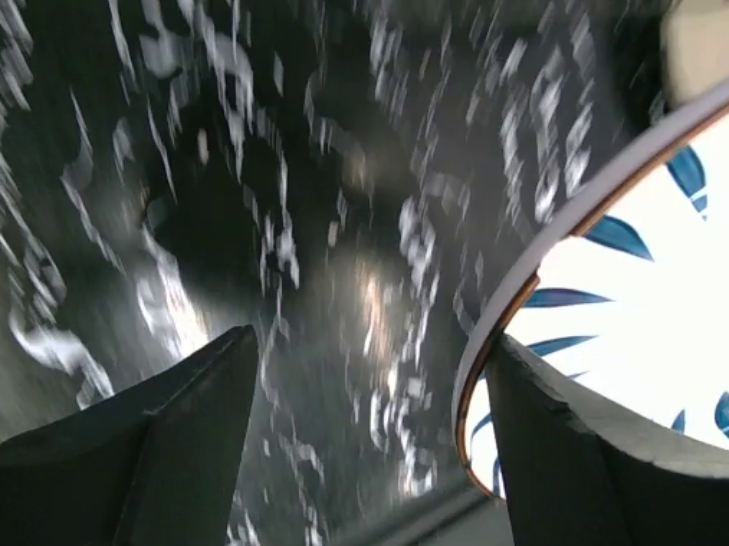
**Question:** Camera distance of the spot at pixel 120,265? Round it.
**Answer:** roughly 28 cm

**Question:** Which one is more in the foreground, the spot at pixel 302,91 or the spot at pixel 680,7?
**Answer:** the spot at pixel 302,91

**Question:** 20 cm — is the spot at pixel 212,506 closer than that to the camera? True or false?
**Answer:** true

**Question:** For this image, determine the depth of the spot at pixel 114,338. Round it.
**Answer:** roughly 28 cm

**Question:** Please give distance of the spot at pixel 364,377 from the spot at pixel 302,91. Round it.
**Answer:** roughly 18 cm

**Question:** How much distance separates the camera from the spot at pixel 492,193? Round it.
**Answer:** roughly 41 cm

